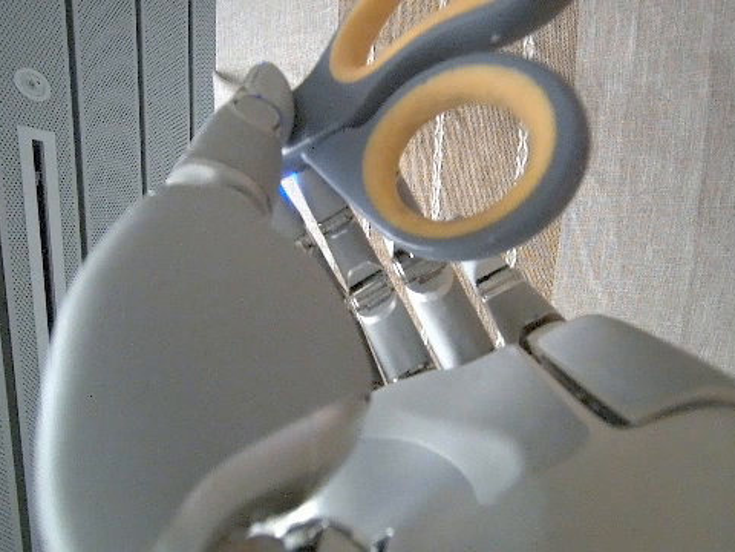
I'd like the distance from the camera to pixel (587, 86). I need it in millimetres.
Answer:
411 mm
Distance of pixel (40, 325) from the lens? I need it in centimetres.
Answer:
99.6 cm
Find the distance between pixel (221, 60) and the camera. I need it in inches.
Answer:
24.8 in
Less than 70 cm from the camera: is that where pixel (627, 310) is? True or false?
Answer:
True
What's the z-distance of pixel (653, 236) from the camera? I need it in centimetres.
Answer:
39.5 cm
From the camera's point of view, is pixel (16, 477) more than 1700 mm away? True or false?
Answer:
False
